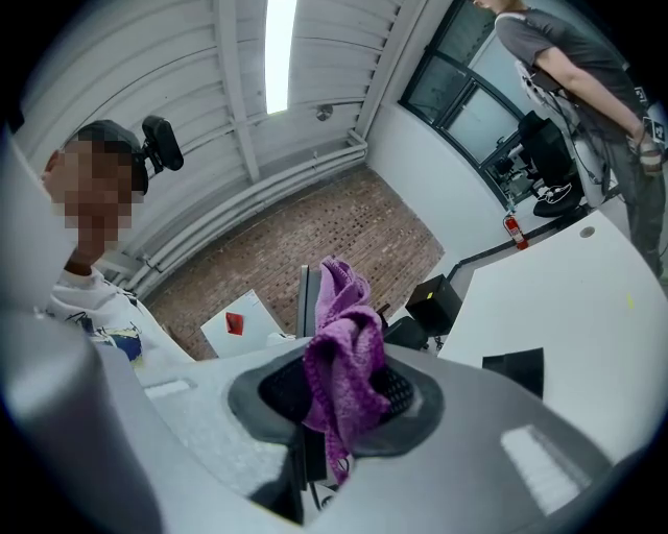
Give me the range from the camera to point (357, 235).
210 cm.
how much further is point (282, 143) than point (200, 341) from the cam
33 cm.
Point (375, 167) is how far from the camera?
247 cm.
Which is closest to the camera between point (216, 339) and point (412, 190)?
Point (216, 339).
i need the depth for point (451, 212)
191 cm.
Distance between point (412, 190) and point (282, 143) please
198 cm.
